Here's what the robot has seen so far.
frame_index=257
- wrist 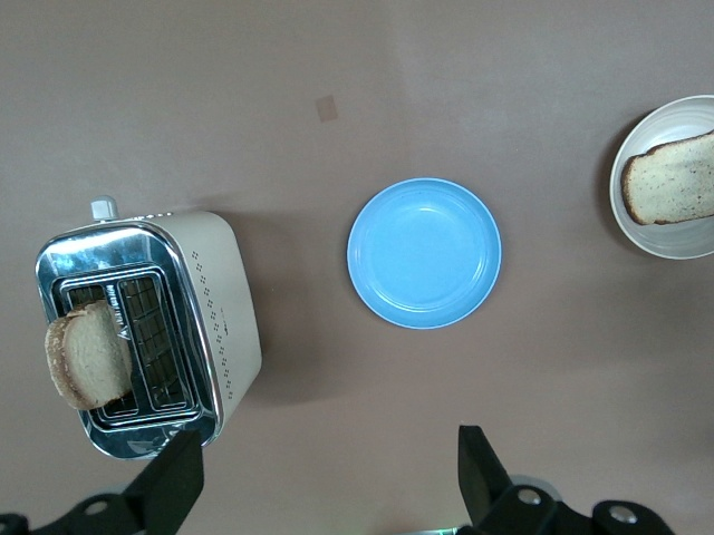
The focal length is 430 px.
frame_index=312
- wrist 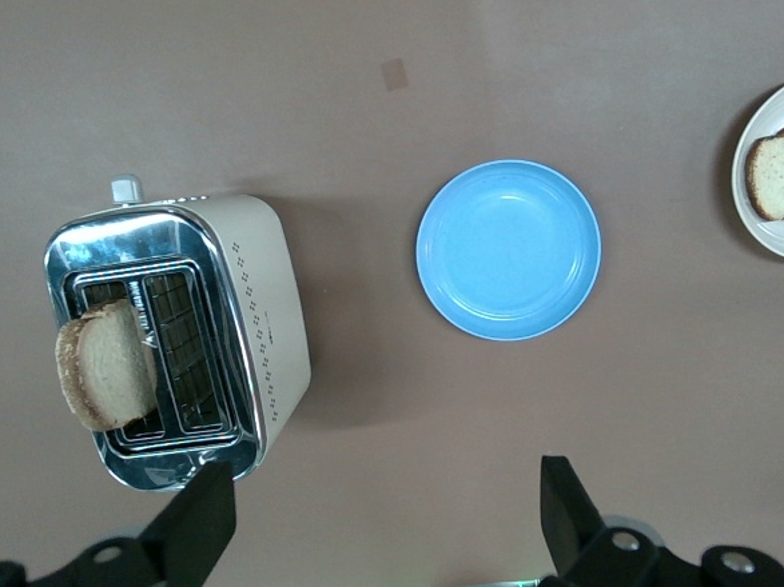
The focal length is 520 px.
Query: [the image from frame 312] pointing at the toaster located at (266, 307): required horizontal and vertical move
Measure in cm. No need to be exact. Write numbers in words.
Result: Fourteen centimetres to the left, then zero centimetres up
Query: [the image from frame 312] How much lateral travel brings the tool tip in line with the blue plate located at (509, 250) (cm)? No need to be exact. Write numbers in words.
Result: Ten centimetres to the right
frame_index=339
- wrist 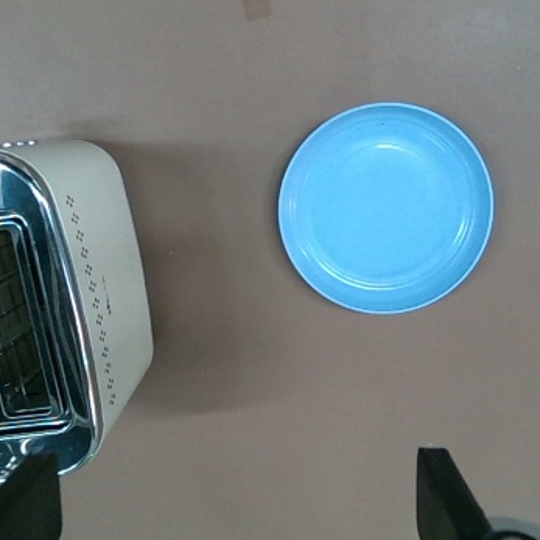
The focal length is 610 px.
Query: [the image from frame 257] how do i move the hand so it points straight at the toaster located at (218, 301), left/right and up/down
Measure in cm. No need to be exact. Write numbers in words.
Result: Fifteen centimetres to the left, then zero centimetres up
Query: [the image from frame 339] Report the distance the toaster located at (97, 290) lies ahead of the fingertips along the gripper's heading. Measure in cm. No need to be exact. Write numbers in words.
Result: Thirty centimetres
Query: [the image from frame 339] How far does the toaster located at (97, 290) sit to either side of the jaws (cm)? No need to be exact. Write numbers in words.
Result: Thirteen centimetres to the left
